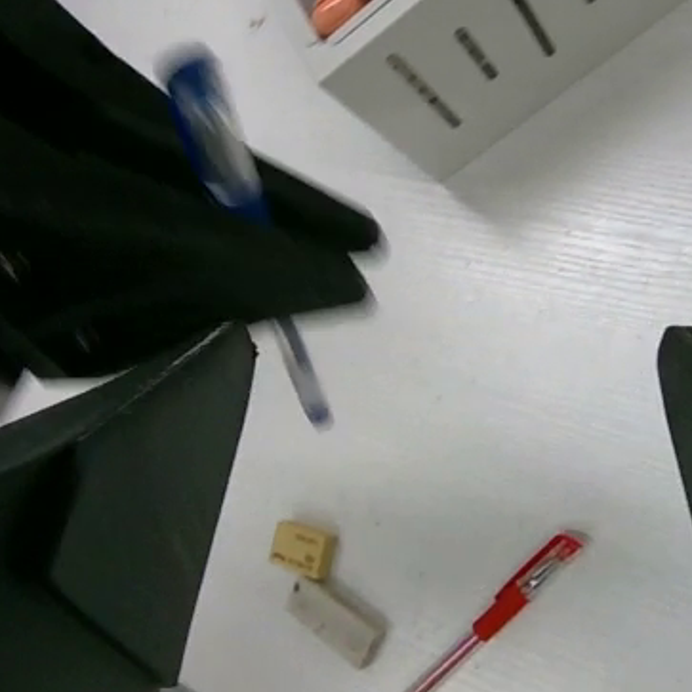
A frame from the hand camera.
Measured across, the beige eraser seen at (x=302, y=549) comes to 0.024 m.
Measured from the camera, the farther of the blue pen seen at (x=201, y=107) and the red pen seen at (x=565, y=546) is the red pen.
